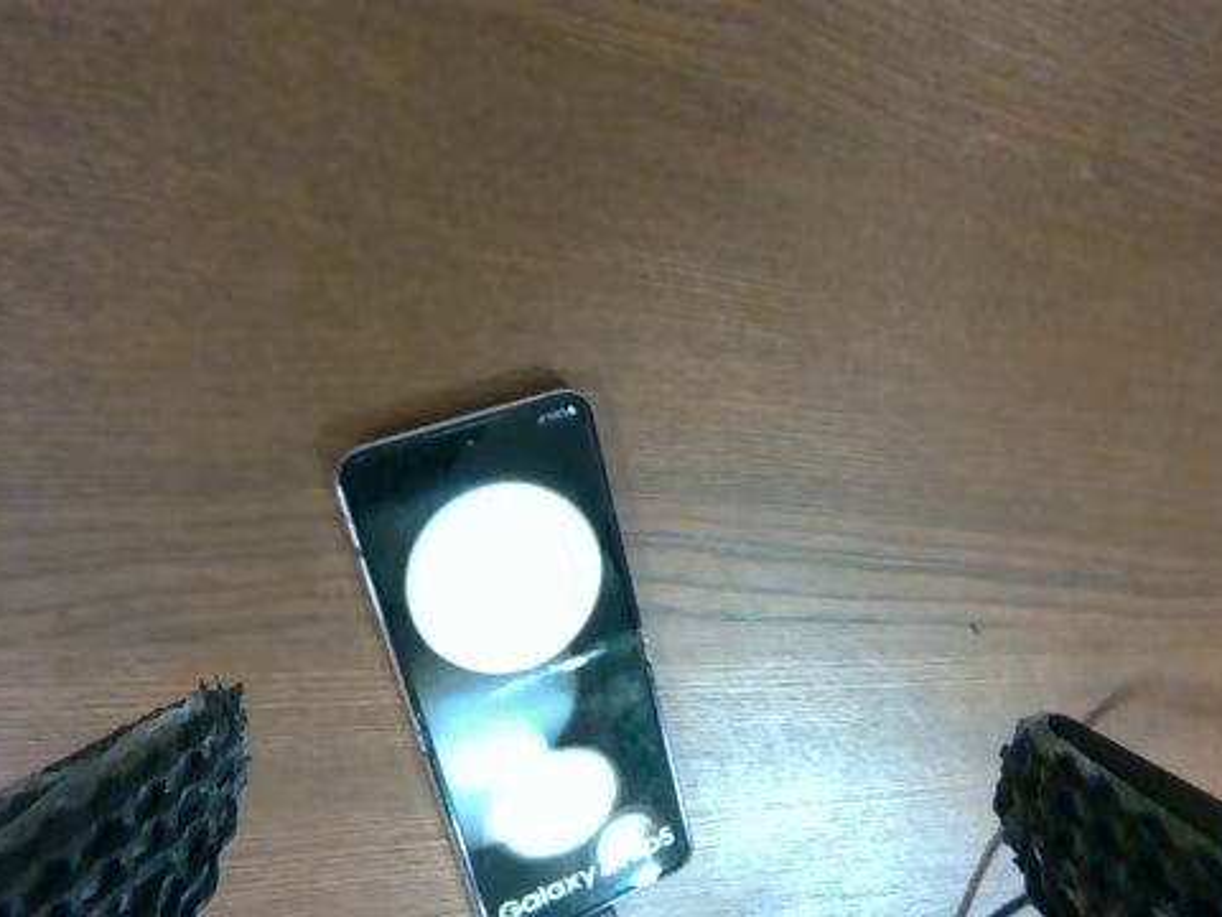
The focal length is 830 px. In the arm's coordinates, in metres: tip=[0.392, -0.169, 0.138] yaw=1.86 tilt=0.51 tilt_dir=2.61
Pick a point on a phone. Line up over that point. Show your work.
Phone: at (472, 495)
Where the gripper would land: (439, 524)
Error right in the image ≈ 0.010 m
Error up in the image ≈ 0.008 m
Image right, in the arm's axes = (cos(yaw), sin(yaw)) = (cos(1.86), sin(1.86)) = (-0.285, 0.958)
Image up, in the arm's axes = (-sin(yaw), cos(yaw)) = (-0.958, -0.285)
Move = error right × image right + error up × image up = 0.010 × (-0.285, 0.958) + 0.008 × (-0.958, -0.285) = (-0.011, 0.007) m
New position = tip + move = (0.392, -0.169) + (-0.011, 0.007) = (0.381, -0.162) m
Length of the move = √((-0.011)² + 0.007²) = 0.013 m
Already lined up (within 0.02 m)? 0.013 < 0.02, so yes
